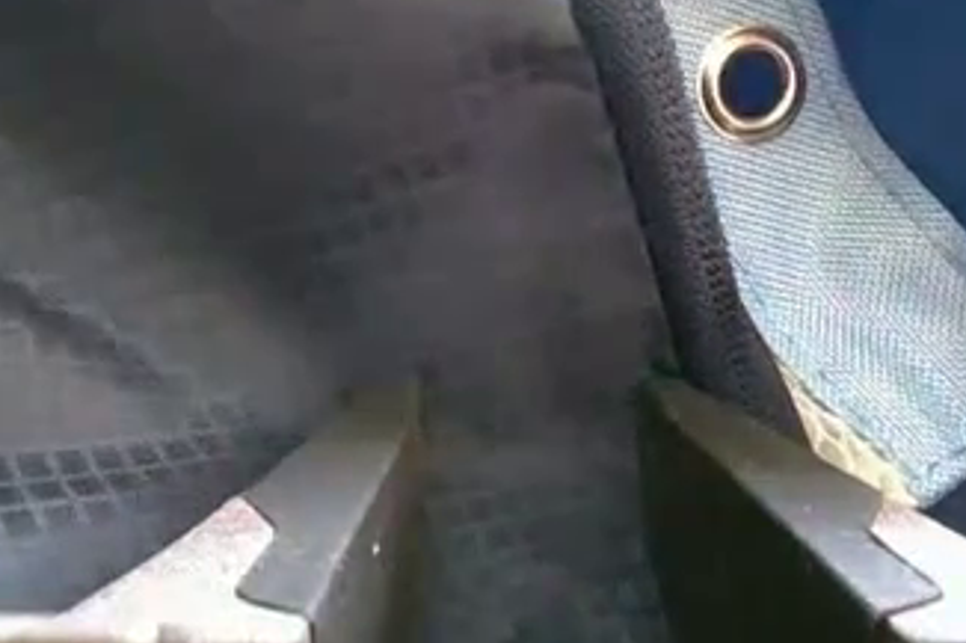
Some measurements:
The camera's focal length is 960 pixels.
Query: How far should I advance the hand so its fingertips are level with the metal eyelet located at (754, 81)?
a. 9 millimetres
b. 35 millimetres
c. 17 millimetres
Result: b
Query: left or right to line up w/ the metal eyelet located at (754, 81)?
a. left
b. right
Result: b
